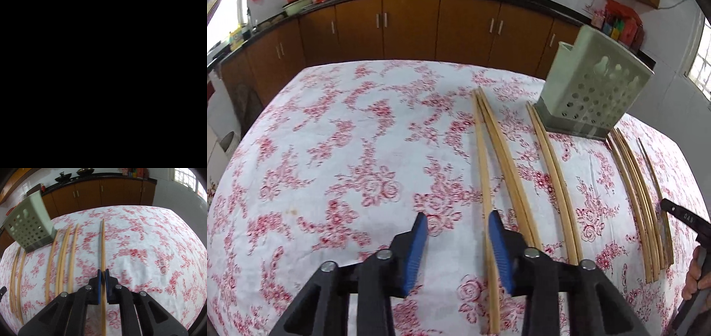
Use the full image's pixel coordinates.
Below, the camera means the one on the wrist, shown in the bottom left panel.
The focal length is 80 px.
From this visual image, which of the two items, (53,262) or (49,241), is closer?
(53,262)

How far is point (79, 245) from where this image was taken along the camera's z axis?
170 millimetres

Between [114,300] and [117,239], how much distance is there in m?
0.14

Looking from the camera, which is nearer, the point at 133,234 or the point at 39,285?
the point at 39,285

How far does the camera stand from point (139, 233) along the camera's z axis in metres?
0.18

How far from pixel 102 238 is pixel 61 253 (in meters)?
0.10

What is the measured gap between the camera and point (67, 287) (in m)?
0.12

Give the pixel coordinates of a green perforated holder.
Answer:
(30,226)

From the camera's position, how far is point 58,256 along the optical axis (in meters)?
0.16

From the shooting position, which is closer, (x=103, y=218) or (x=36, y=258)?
(x=36, y=258)

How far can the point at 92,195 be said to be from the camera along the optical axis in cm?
101.9

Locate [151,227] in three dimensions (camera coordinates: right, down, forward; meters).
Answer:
(0.143, -0.075, 0.199)

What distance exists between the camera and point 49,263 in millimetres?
146

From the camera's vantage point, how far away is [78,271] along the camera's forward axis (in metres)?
0.13

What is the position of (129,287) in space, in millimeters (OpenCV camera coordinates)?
(41, 56, 112)

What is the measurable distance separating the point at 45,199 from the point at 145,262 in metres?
1.46

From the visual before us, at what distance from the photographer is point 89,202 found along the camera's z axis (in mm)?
1107

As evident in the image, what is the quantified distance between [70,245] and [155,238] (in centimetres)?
21.5
